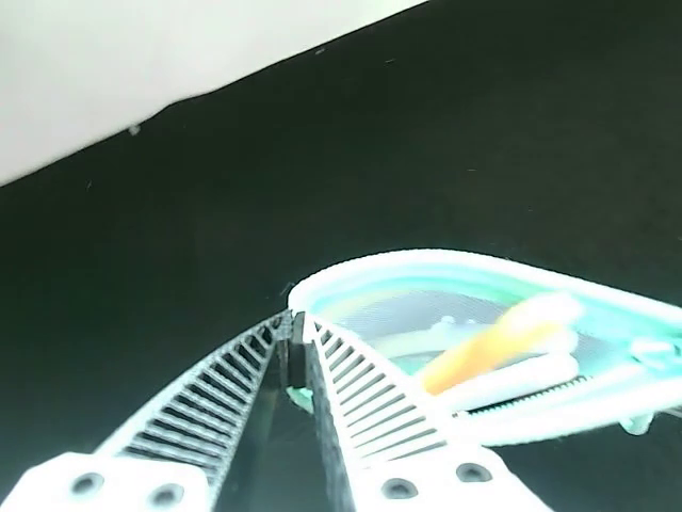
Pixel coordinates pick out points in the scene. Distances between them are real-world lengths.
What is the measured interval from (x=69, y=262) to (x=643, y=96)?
415 mm

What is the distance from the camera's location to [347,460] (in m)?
0.084

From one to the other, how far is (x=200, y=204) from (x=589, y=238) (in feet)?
0.864

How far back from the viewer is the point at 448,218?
0.315 metres

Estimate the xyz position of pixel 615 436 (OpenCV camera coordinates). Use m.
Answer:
(0.160, 0.105, 0.281)

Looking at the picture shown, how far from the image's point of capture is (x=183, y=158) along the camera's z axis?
1.191 ft

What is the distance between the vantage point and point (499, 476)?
77mm

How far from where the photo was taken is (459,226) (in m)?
0.313

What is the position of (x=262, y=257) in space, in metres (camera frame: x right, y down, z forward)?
(-0.055, 0.002, 0.337)

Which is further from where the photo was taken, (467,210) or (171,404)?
(467,210)

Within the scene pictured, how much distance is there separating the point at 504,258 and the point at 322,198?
127mm

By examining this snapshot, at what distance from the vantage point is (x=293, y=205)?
33.9cm

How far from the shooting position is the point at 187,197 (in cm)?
35.7

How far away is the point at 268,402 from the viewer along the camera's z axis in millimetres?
117

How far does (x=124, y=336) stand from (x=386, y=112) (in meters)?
0.246

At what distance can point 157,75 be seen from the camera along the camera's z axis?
0.374 metres

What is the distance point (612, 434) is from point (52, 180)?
0.432 meters

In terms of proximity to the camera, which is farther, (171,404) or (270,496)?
(270,496)

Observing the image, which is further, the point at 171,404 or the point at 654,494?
the point at 654,494

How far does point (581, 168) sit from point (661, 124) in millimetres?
54

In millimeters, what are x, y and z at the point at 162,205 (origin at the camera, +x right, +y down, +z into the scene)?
(-133, -37, 361)
